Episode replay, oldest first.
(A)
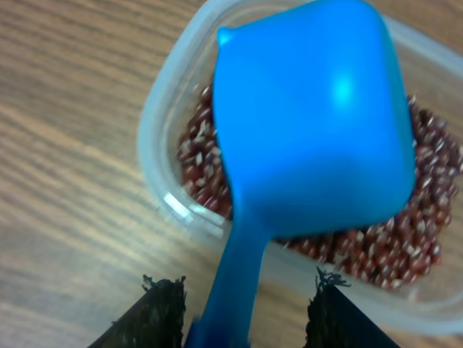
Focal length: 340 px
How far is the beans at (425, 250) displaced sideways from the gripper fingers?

The side offset from the fingertips to the beans at (425, 250) works out to 82 mm to the right.

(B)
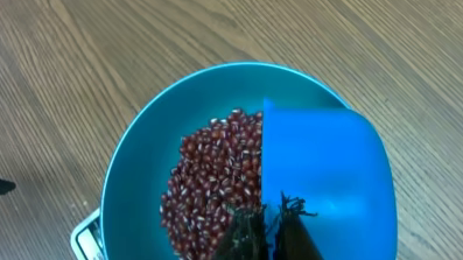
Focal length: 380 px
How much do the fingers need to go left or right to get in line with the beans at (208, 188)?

The lateral offset of the beans at (208, 188) from the gripper fingertips is 49 mm to the left.

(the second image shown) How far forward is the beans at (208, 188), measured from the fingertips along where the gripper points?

Only counting the approach direction, the beans at (208, 188) are forward of the fingertip plane by 141 mm.

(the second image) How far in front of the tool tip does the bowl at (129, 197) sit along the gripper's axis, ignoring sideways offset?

Ignoring sideways offset, the bowl at (129, 197) is ahead of the fingertips along the tool axis by 118 mm.

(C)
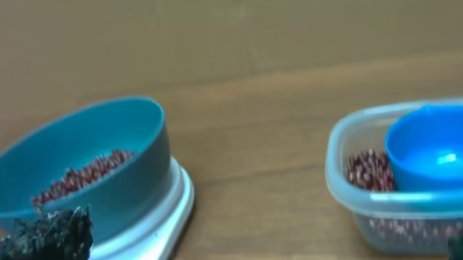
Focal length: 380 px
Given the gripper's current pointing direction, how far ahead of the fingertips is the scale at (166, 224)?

The axial distance from the jaws to the scale at (166, 224) is 187 mm.

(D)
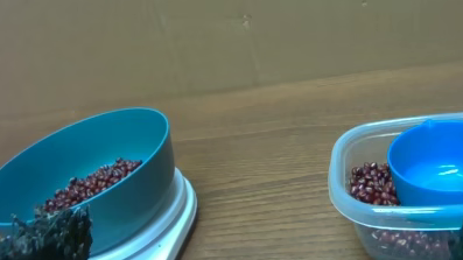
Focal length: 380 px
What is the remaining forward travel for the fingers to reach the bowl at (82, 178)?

Projected onto the approach axis, the distance from the fingertips to the bowl at (82, 178) comes to 256 mm.

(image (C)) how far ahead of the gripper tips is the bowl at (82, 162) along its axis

The forward distance from the fingertips along the gripper's pointing direction to the bowl at (82, 162) is 267 mm.

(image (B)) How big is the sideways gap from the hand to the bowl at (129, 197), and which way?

Laterally, the bowl at (129, 197) lies away from the gripper tips by 95 mm to the left.

